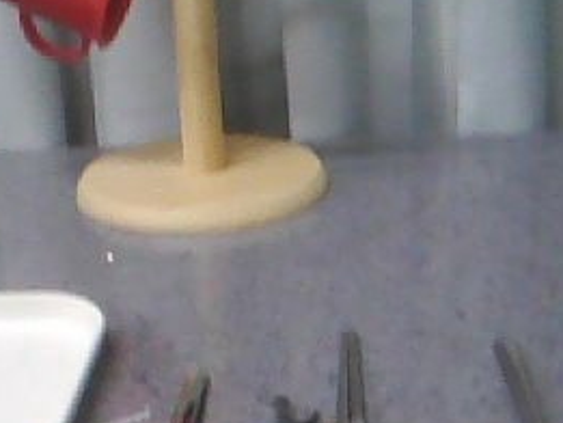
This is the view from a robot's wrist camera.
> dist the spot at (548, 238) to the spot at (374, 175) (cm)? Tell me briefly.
14.0 cm or so.
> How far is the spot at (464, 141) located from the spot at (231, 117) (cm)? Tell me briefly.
My estimate is 16.0 cm.
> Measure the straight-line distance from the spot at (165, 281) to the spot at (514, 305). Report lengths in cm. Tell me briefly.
Roughly 16.5 cm in a straight line.
